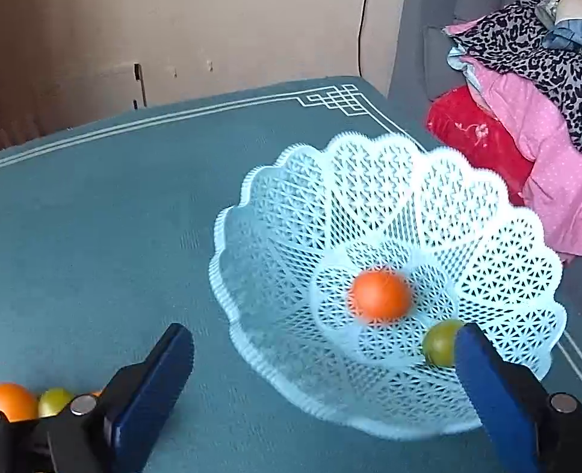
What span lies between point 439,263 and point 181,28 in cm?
127.9

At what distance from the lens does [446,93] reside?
1379mm

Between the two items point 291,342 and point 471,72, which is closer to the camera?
point 291,342

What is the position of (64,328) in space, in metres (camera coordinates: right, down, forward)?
(-0.159, 0.064, 0.220)

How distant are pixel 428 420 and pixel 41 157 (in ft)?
1.429

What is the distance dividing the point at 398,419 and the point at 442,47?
5.054 ft

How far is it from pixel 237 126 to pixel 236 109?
0.125ft

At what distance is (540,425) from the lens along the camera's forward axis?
0.194ft

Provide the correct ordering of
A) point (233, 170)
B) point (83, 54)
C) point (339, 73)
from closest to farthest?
1. point (233, 170)
2. point (83, 54)
3. point (339, 73)

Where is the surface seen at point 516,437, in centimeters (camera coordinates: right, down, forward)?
(5.0, 4.6, 6.3)

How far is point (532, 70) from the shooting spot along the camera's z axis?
3.169 feet

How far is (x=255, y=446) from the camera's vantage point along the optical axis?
182 millimetres

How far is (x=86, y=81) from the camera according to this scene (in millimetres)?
1126

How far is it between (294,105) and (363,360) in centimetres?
31.9

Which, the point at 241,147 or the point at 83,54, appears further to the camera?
the point at 83,54

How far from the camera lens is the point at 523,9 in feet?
3.624

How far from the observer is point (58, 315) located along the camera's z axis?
0.226m

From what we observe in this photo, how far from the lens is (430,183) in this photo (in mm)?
276

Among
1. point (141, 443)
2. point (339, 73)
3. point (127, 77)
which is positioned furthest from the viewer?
point (339, 73)

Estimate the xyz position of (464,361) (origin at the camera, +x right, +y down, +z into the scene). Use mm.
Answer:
(51, 38, 98)

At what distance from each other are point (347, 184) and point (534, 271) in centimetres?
15.4

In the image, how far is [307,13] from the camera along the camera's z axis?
127.7 centimetres

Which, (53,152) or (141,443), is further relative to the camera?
(53,152)
